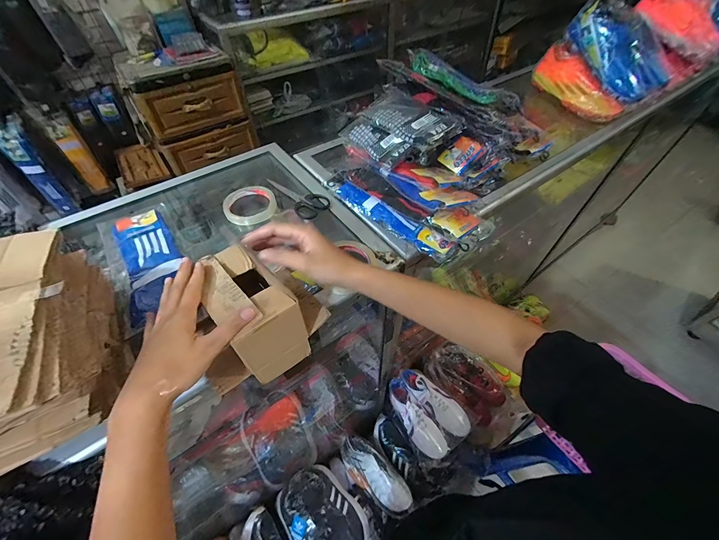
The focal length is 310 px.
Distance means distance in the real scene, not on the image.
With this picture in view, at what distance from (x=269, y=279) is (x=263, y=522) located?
34.25 inches

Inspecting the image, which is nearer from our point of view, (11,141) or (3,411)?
(3,411)

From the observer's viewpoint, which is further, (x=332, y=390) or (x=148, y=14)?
(x=148, y=14)

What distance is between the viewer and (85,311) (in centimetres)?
35.4

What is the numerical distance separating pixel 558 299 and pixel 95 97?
241.7 centimetres

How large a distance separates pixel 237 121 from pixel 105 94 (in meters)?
0.600

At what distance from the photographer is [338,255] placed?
1.183ft

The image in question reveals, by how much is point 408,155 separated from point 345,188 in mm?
126

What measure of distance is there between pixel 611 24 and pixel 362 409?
48.98 inches

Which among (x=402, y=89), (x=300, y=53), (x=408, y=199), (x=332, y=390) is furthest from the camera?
(x=300, y=53)

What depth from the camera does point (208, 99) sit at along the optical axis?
1.365 m

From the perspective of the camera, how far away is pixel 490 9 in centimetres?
215.5

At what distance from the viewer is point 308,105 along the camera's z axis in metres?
1.780

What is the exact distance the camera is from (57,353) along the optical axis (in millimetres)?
278

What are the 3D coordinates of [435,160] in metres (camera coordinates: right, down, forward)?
(0.143, -0.206, 0.593)

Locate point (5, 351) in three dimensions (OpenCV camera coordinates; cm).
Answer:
(-29.6, 6.8, 26.3)

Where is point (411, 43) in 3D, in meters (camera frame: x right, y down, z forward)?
(0.340, -1.466, 2.034)

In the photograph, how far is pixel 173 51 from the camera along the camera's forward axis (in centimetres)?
135.0

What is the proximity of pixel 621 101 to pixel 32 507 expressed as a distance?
121.1cm

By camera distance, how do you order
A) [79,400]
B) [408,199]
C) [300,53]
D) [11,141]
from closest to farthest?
1. [79,400]
2. [408,199]
3. [11,141]
4. [300,53]

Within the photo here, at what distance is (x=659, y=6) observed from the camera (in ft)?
2.709

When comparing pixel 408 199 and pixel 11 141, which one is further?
pixel 11 141

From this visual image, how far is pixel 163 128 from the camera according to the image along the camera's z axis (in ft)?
4.348
